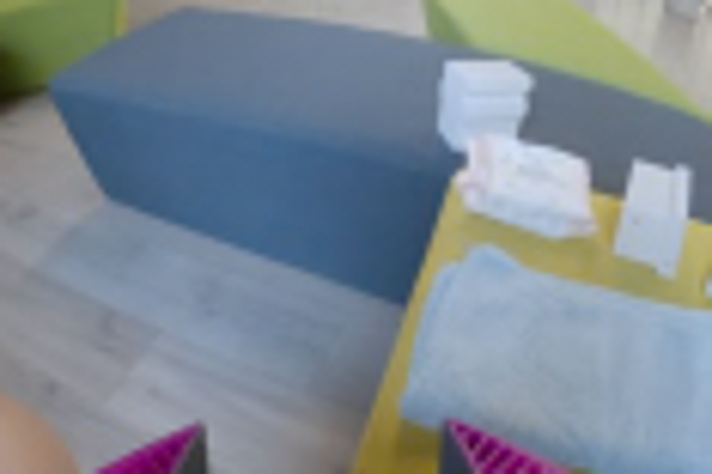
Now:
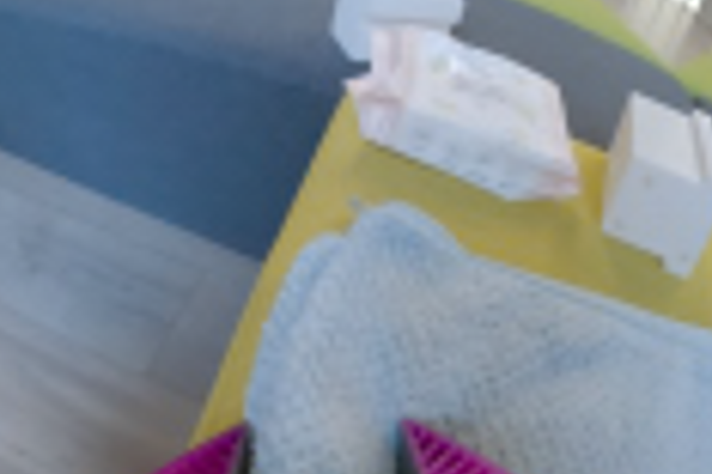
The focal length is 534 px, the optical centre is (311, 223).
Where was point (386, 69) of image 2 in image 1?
[475, 166]
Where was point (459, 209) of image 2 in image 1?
[523, 247]
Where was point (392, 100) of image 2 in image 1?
[480, 186]
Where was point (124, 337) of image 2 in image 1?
[289, 362]
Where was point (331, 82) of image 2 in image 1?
[443, 169]
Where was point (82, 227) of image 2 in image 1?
[246, 281]
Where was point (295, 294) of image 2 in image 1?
[437, 293]
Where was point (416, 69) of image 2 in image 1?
[493, 165]
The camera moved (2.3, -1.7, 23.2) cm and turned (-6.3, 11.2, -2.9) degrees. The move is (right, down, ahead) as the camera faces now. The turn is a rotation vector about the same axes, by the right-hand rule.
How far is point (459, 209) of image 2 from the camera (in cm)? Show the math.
In image 1: (523, 247)
Lens distortion: too large to triangulate
Estimated depth ≈ 30.7 cm
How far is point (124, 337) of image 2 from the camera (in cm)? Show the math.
In image 1: (289, 362)
Lens distortion: too large to triangulate
Estimated depth ≈ 67.2 cm
